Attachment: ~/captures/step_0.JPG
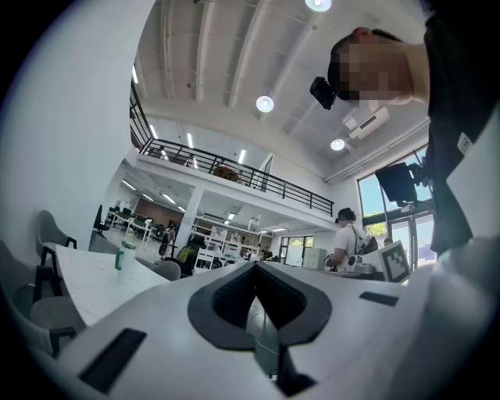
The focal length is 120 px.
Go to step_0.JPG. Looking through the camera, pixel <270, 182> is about 4.09m away.
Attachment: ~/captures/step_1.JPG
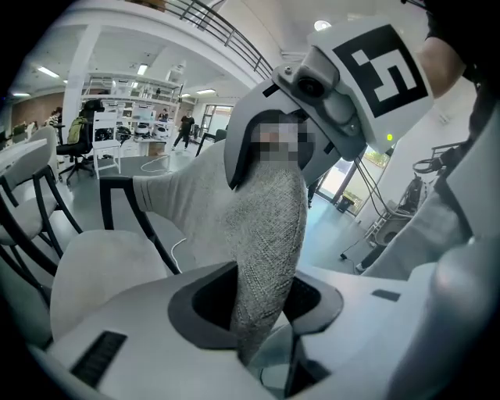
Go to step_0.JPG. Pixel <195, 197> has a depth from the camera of 2.99m.
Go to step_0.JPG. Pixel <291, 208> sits 3.61m from the camera.
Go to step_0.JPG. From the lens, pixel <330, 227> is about 3.86m away.
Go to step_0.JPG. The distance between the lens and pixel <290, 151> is 4.43m.
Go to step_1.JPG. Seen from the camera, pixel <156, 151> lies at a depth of 2.11m.
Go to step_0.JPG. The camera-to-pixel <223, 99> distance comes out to 3.79m.
